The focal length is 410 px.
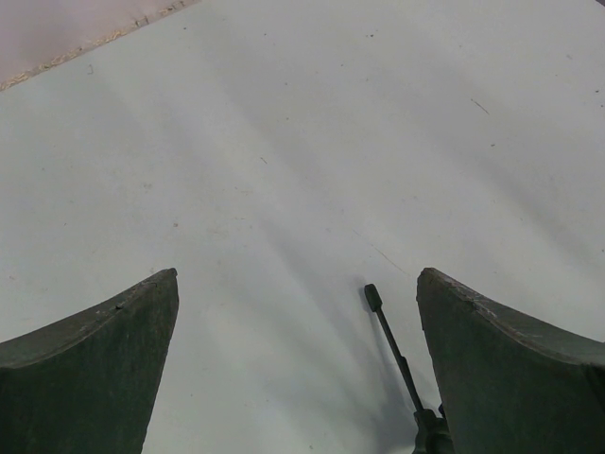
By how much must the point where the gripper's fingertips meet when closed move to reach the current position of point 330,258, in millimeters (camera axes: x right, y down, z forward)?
(27, 9, 211)

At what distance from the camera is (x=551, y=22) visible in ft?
1.606

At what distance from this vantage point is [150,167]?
39.5 cm

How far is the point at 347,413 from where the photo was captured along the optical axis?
0.310 m

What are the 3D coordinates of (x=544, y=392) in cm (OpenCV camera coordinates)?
(4.3, 2.9, 7.2)

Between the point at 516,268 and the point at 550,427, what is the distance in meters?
0.326

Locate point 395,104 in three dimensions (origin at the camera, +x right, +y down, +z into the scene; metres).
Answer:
(0.099, -0.130, 0.433)

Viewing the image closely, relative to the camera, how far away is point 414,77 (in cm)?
44.9

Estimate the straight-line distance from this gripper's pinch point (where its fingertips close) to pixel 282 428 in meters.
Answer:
0.204

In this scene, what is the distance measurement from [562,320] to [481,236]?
0.095m

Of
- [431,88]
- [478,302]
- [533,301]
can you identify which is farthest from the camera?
[431,88]

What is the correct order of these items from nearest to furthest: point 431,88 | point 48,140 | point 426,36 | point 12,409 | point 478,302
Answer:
point 12,409 < point 478,302 < point 48,140 < point 431,88 < point 426,36

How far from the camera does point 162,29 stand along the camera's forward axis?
471mm

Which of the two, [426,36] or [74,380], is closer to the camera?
[74,380]

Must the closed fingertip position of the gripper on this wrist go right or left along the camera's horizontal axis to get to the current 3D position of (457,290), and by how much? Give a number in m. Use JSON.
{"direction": "right", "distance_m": 0.046}

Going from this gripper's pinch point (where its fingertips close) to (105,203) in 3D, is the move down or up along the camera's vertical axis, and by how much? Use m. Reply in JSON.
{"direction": "up", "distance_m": 0.041}

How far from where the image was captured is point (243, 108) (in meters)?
0.427

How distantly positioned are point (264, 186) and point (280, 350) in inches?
5.97

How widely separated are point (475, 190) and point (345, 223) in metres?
0.133

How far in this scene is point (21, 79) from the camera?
457mm

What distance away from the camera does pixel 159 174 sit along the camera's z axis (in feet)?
1.285

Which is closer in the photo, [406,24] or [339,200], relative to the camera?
[339,200]

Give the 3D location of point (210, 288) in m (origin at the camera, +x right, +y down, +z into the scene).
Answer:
(-0.079, 0.053, 0.347)

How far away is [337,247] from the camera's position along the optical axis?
365mm

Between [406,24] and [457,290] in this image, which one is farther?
[406,24]

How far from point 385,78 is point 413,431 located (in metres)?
0.348

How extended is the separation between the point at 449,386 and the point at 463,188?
1.014 ft
